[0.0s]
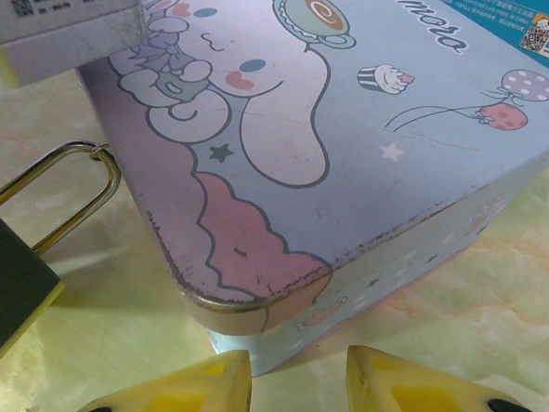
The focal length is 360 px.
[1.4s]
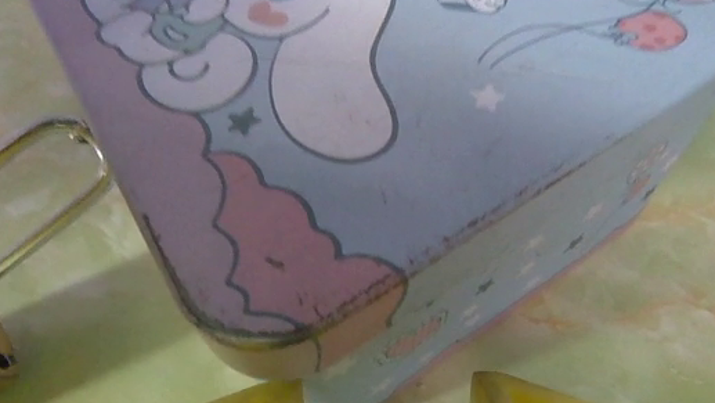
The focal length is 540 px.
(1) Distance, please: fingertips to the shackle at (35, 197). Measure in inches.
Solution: around 5.7 inches
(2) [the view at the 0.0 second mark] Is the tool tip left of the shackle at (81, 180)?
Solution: nope
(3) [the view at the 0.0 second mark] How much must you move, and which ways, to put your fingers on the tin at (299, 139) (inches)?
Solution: right by 0.0 inches, up by 2.1 inches, forward by 0.9 inches
